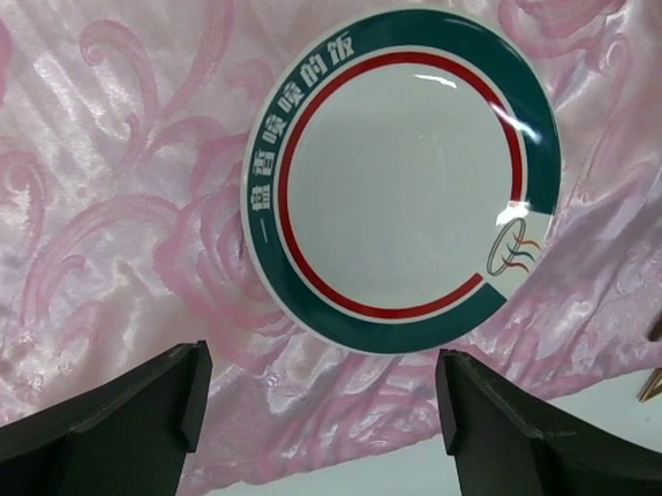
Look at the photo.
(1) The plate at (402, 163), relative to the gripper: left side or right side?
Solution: Right
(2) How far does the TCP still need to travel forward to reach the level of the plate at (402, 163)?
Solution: 17.8cm
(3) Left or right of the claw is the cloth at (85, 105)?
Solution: Left
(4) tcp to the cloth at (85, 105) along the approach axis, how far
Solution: 15.0cm
